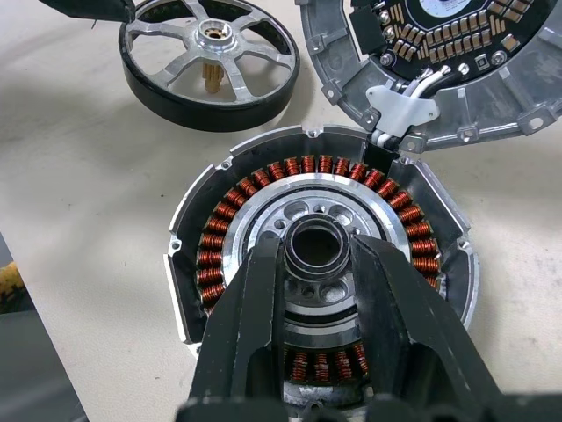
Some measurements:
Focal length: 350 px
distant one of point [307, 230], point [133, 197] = point [133, 197]
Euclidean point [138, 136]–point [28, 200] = 5.8 cm
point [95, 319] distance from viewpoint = 13.0 cm
